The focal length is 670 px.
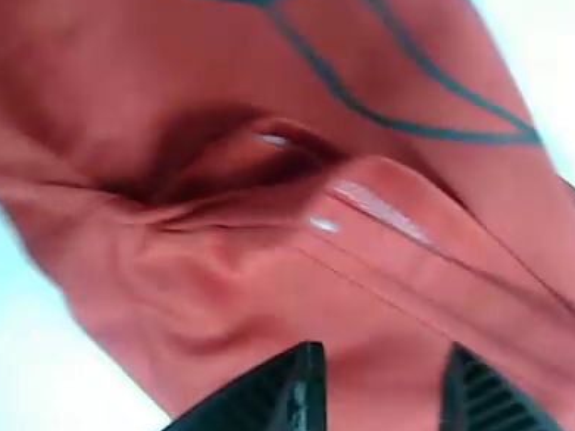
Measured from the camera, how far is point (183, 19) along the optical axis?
0.170 m

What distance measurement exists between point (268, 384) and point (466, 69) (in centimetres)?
10.3

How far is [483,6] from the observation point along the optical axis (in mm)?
174

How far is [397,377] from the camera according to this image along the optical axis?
0.631 ft

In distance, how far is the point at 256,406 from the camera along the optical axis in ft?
0.369

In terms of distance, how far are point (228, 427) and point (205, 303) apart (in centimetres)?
7.8

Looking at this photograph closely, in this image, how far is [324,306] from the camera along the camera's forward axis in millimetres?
186

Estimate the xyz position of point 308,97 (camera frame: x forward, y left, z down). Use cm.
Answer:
(17.5, -0.5, -3.0)

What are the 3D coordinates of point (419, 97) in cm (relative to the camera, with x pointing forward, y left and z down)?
(17.7, -3.5, -3.1)

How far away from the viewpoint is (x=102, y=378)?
0.605 feet

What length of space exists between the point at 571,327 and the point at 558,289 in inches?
0.53

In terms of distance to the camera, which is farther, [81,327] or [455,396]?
[81,327]

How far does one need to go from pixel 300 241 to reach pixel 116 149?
52mm

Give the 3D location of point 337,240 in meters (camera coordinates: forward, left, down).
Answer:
(0.181, -0.014, 0.007)

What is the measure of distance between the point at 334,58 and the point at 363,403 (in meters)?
0.098

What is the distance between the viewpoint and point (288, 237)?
17.8cm

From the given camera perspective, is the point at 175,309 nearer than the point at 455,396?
No

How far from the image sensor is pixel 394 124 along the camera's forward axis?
0.584 feet

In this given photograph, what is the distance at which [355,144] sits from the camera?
0.178 meters

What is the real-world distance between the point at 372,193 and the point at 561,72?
0.199 ft
